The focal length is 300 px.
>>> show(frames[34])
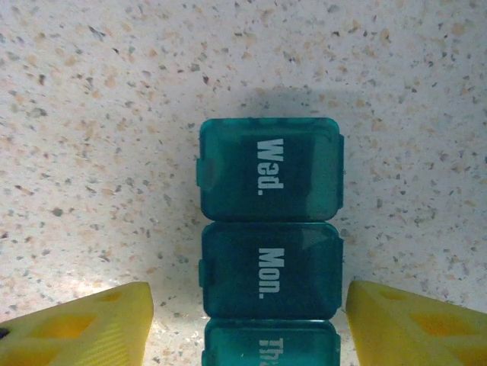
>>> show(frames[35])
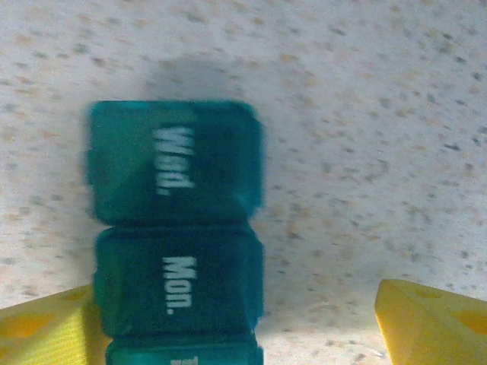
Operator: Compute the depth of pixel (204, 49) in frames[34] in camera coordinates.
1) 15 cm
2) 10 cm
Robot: 2)
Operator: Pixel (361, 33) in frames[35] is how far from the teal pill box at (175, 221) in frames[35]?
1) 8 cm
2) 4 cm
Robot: 1)
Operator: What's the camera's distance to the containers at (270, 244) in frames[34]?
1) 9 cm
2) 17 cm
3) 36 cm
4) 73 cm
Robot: 1)
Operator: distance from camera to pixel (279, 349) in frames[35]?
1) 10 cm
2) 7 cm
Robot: 1)
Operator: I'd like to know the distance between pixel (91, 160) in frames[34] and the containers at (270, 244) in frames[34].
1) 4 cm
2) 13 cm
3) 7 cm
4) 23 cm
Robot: 3)
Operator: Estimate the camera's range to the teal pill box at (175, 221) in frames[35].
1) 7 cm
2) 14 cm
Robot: 1)
